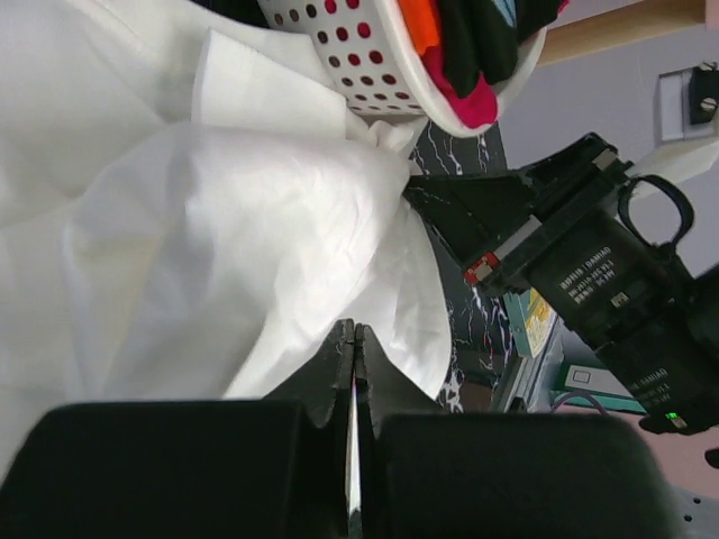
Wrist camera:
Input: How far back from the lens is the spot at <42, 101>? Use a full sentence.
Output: From where the picture was taken, the spot at <42, 101> is about 14.8 cm away.
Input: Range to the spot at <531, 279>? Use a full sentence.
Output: In camera coordinates, the spot at <531, 279> has a depth of 23.6 cm.
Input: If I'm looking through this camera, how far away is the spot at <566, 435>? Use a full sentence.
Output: The spot at <566, 435> appears at a camera distance of 3.3 cm.
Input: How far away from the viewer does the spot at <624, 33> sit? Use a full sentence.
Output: The spot at <624, 33> lies at roughly 37.1 cm from the camera.
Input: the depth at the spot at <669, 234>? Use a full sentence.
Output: The spot at <669, 234> is at a depth of 54.2 cm.
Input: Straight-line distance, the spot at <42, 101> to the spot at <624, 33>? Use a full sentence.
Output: Going straight from the spot at <42, 101> to the spot at <624, 33> covers 42.8 cm.
